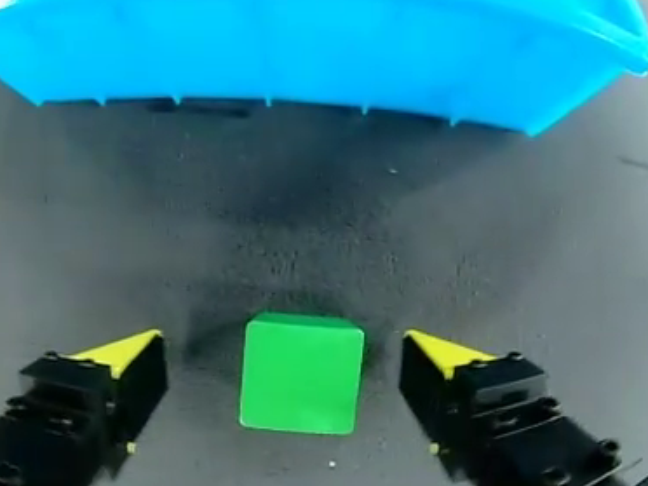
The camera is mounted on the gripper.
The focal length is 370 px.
Input: From this vantage point, how far off is point (49,396) (centimeters)? Format: JSON
Output: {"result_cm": 5.8}
Input: Find the depth of the blue plastic box at (281,28). [centimeters] Format: JSON
Output: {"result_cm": 8.0}
Input: what depth is the green cube at (300,375) at
[centimeters] Format: JSON
Output: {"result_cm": 8.9}
Input: Tell me the distance from the viewpoint to point (258,356). [centimeters] Format: JSON
Output: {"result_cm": 8.9}
